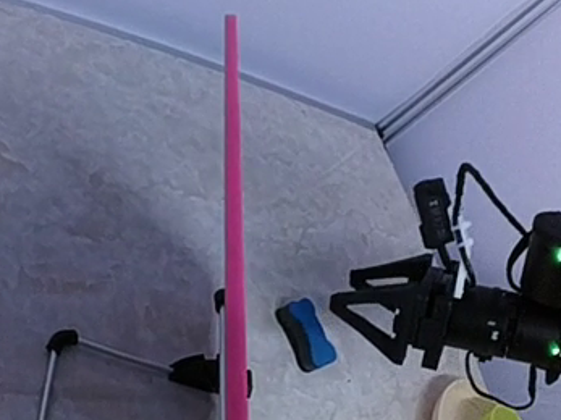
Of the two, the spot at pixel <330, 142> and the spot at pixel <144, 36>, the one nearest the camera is the spot at pixel <144, 36>.
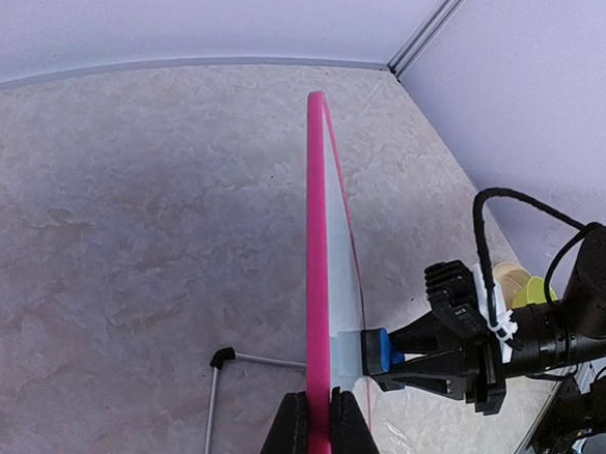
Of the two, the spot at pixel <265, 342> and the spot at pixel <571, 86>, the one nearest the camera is the spot at pixel <265, 342>.
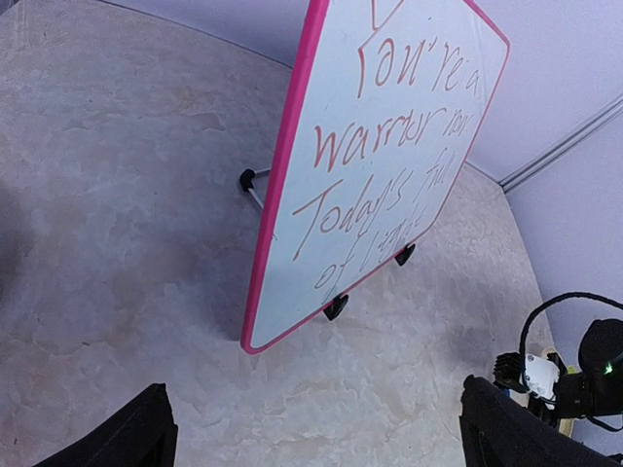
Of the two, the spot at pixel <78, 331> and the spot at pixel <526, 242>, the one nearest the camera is the spot at pixel <78, 331>.
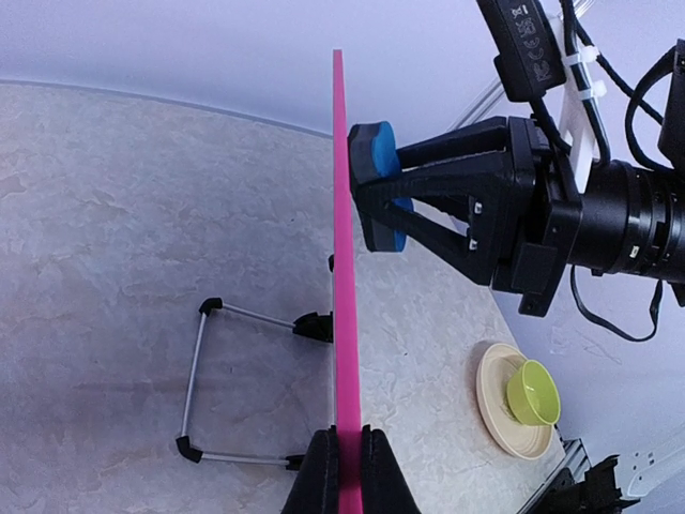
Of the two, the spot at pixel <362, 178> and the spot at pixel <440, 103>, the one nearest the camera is the spot at pixel <362, 178>.
